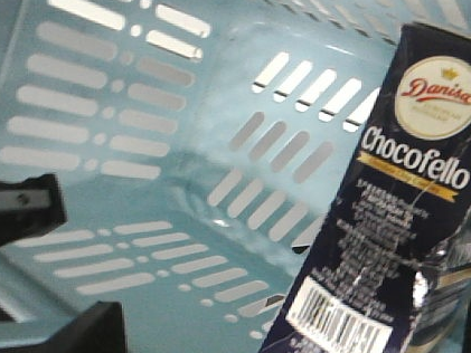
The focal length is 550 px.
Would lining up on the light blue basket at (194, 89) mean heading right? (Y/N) N.
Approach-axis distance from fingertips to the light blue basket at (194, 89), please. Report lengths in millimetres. 270mm.
